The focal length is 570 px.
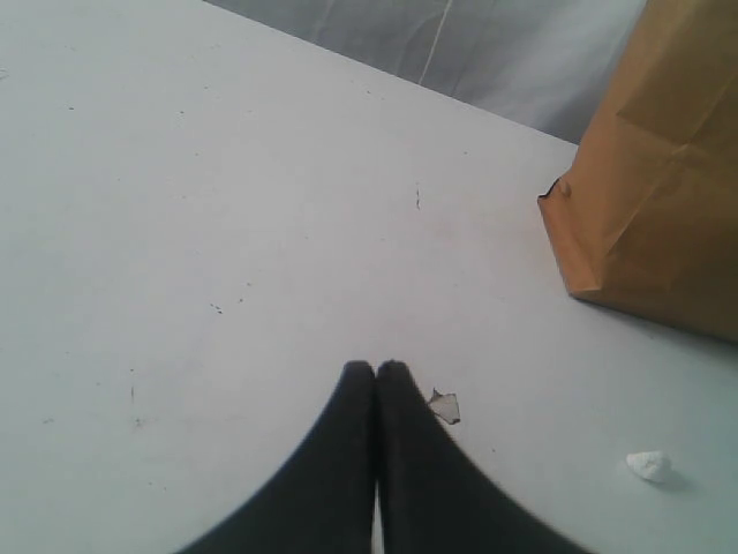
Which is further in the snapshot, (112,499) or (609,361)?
(609,361)

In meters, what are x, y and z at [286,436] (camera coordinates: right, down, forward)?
(-0.038, 0.088, 0.270)

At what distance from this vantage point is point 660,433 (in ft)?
1.21

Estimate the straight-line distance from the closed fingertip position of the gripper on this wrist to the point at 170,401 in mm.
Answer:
175

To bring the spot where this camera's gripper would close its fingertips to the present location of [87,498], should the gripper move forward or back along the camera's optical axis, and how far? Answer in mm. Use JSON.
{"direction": "forward", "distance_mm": 100}

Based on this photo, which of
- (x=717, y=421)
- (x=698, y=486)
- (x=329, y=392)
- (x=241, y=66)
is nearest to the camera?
(x=329, y=392)

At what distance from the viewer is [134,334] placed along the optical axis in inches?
11.21

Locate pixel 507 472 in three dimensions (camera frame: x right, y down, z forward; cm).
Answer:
(7.4, 11.7, 30.2)

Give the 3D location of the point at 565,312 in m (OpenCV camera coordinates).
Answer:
(0.151, 0.046, 0.432)

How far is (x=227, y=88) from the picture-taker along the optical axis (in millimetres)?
509

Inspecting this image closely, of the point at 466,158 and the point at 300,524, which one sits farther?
the point at 466,158

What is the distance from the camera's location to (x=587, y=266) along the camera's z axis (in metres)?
0.44

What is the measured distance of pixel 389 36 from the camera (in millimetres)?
713

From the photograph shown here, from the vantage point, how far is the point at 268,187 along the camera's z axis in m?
0.42

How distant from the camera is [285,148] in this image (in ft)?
1.54

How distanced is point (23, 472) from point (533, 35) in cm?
67.9

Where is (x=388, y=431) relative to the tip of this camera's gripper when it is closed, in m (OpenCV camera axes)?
(0.002, -0.004, -0.031)

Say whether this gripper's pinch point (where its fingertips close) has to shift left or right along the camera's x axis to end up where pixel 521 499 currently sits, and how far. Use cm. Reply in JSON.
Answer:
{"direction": "right", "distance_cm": 7.7}

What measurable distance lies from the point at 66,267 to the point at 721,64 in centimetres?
38.8

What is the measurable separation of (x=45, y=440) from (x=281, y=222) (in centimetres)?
20.3

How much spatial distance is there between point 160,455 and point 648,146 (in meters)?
0.35

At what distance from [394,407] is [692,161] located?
1.135ft

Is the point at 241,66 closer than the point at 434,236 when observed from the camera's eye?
No

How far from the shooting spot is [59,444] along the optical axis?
0.757ft

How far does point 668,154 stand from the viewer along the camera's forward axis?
0.37 metres

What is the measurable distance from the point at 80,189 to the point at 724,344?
505mm

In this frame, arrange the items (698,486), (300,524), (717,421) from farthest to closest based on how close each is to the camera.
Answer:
1. (717,421)
2. (698,486)
3. (300,524)
